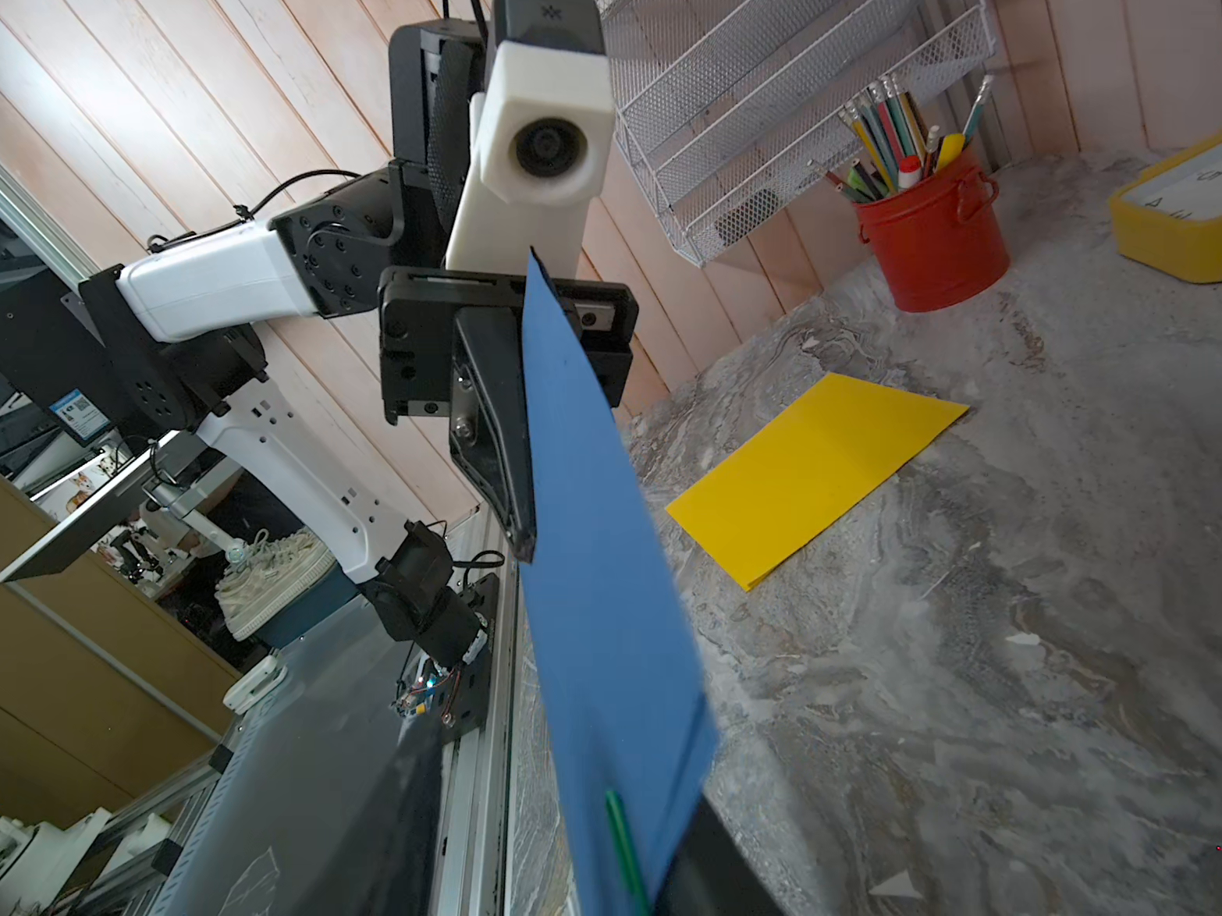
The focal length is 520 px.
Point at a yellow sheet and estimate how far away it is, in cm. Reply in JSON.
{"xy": [850, 433], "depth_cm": 46.1}
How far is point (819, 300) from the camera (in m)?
0.685
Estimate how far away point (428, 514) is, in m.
0.854
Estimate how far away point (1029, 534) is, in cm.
31.0
